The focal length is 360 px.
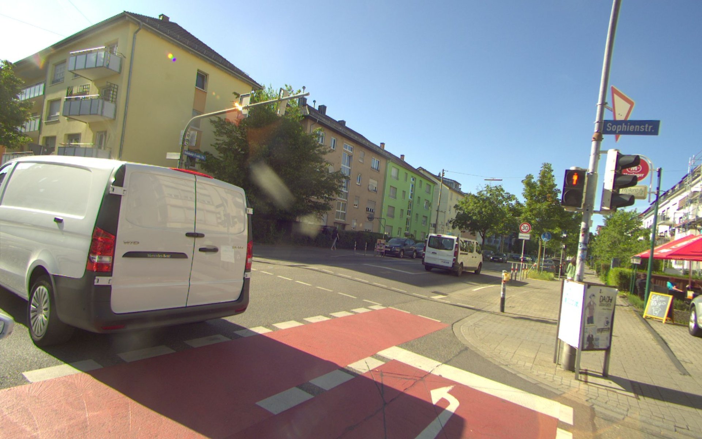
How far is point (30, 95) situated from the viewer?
30.2m

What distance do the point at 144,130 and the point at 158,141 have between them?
0.99 meters

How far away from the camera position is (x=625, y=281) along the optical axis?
16.7m

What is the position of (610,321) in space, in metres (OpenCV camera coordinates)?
(3.63, 1.24, 5.09)

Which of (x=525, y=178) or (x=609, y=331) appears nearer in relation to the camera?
(x=609, y=331)

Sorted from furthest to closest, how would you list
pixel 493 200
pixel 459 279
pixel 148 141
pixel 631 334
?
pixel 493 200 → pixel 148 141 → pixel 459 279 → pixel 631 334

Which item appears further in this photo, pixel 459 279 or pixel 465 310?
pixel 459 279

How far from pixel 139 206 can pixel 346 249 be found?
2737 cm

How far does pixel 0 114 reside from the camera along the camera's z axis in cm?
2417

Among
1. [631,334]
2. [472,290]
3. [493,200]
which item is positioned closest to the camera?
[631,334]

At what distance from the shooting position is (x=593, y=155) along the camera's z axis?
206 inches

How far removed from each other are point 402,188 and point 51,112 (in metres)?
40.9

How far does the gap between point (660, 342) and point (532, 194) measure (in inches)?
739

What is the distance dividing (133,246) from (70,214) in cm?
88

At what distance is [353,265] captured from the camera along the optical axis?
56.5 ft

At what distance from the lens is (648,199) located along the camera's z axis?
11.8 metres

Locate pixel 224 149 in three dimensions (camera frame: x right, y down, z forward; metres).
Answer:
(-8.69, -5.18, 24.46)

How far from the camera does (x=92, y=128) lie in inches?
918

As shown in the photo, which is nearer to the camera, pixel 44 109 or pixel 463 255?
pixel 463 255

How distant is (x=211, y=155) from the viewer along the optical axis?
26.1 metres

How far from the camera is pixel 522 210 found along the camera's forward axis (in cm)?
2766

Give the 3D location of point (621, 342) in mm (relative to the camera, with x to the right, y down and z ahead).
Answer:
(5552, 2247, 7445)

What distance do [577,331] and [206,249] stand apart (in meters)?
4.93
